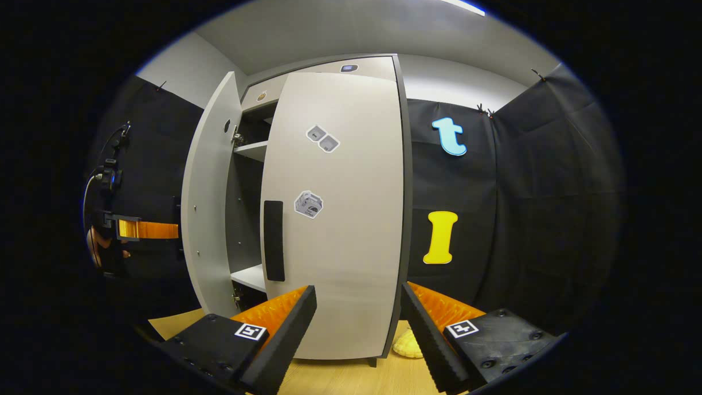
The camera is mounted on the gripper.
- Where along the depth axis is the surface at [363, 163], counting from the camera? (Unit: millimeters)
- 331 millimeters.
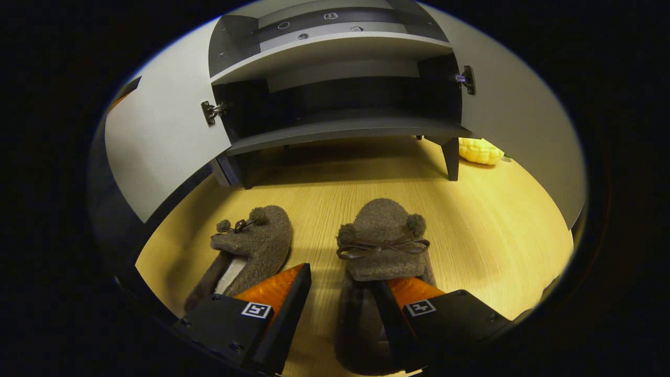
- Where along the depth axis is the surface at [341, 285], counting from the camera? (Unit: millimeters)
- 166 millimeters.
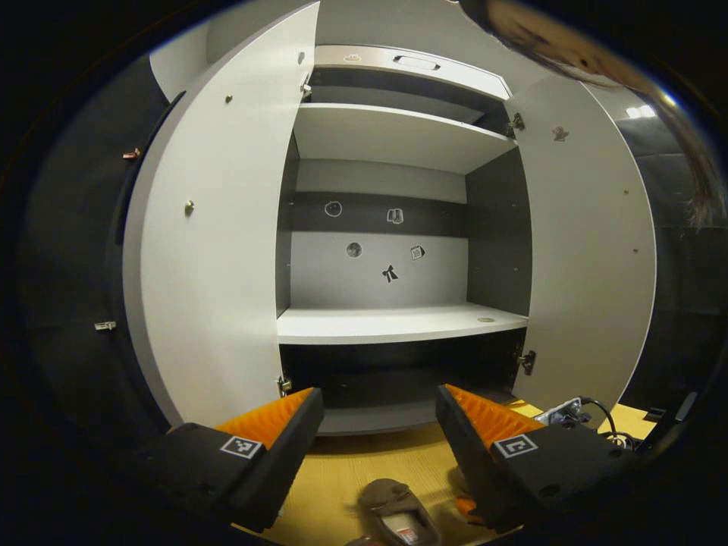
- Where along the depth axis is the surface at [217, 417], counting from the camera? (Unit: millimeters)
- 122 millimeters.
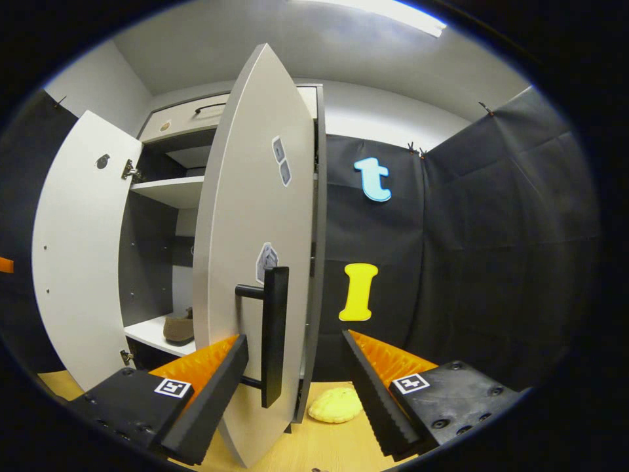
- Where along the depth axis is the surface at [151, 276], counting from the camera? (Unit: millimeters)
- 492 millimeters.
